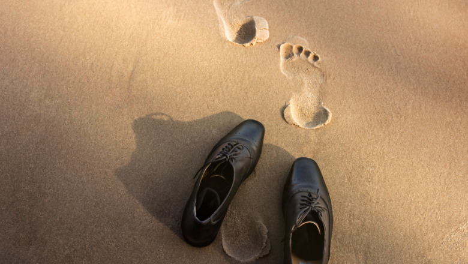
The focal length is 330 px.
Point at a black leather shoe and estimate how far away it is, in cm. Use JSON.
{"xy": [221, 182], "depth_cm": 69.1}
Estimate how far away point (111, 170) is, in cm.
71.0
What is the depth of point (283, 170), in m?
0.734
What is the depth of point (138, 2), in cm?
89.4
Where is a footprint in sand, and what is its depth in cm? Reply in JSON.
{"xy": [311, 90], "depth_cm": 80.9}
